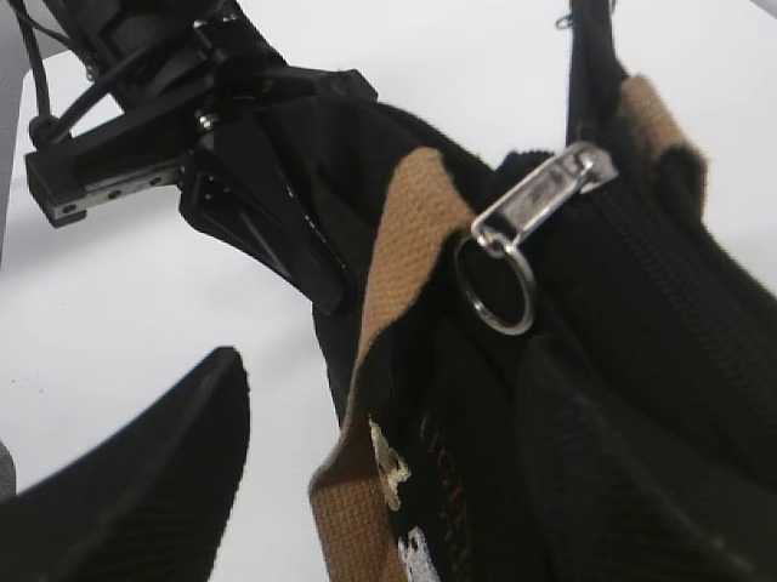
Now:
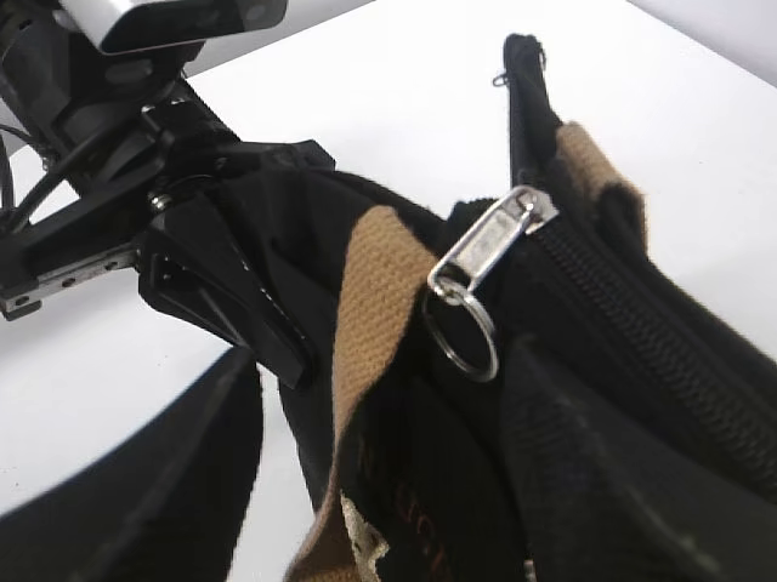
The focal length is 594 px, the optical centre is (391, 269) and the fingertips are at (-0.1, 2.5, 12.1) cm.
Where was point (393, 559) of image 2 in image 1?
[413, 485]
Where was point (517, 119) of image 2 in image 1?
[580, 69]
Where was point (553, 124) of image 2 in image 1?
[618, 75]
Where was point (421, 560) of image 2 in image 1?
[440, 491]
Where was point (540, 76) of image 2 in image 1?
[608, 21]
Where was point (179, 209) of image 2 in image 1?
[226, 129]
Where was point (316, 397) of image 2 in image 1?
[350, 324]
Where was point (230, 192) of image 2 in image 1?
[277, 116]
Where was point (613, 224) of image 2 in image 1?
[672, 189]
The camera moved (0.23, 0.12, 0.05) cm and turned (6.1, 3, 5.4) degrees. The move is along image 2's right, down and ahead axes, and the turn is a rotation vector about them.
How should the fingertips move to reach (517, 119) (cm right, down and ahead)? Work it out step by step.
Match in image 1: (580, 69)
Lens distortion: small, but the point shifts too little to triangulate reliably
Estimated depth: about 13.7 cm
Right of the camera = (x - centre x) * depth / focal length = (517 - 391) * 13.7 / 594 = 2.9 cm
Down from the camera = (y - centre y) * depth / focal length = (119 - 269) * 13.7 / 594 = -3.5 cm
Offset = (right, down, depth) - fingertips = (2.9, -3.5, 13.7) - (-0.1, 2.5, 12.1) = (3.0, -6.0, 1.6) cm
Between the fingers? no
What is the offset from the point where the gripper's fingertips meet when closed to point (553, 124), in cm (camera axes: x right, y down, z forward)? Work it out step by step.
Match in image 1: (618, 75)
Lens distortion: small, but the point shifts too little to triangulate reliably
Estimated depth: about 13.4 cm
Right of the camera = (x - centre x) * depth / focal length = (553 - 391) * 13.4 / 594 = 3.7 cm
Down from the camera = (y - centre y) * depth / focal length = (124 - 269) * 13.4 / 594 = -3.3 cm
Offset = (right, down, depth) - fingertips = (3.7, -3.3, 13.4) - (-0.1, 2.5, 12.1) = (3.8, -5.8, 1.3) cm
Between the fingers? no
